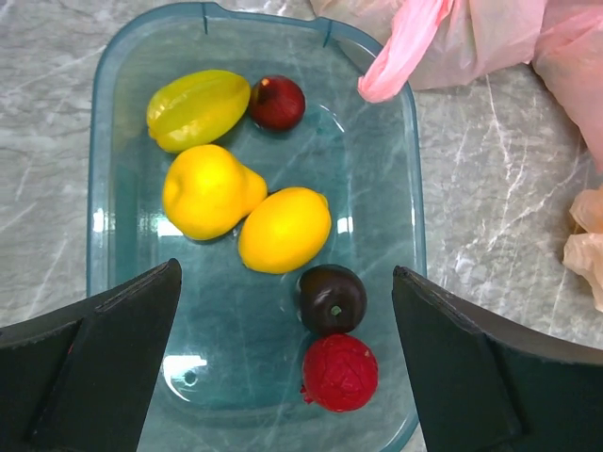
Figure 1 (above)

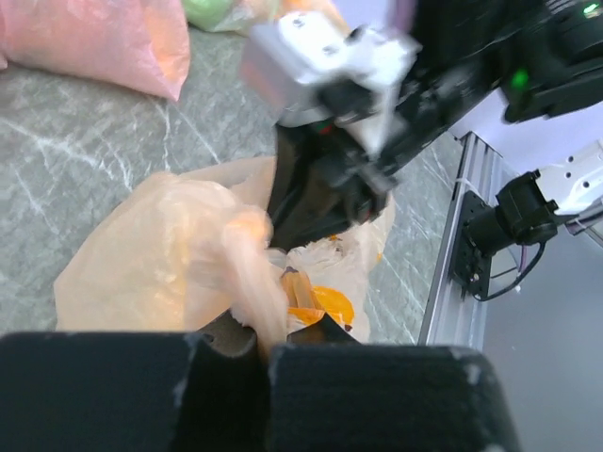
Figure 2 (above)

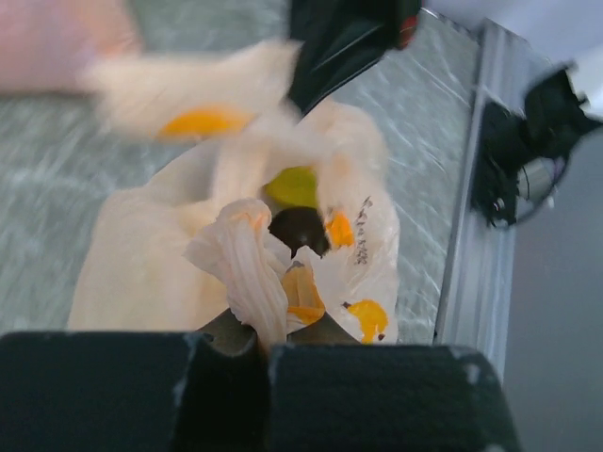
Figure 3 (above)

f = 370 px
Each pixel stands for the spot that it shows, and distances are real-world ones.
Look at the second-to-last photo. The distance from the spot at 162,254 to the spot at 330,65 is 6.4 inches.
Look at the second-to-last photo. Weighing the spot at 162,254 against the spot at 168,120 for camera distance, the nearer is the spot at 162,254.
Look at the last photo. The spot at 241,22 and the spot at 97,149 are 10.0 inches apart.
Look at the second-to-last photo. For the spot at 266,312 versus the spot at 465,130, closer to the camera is the spot at 266,312.
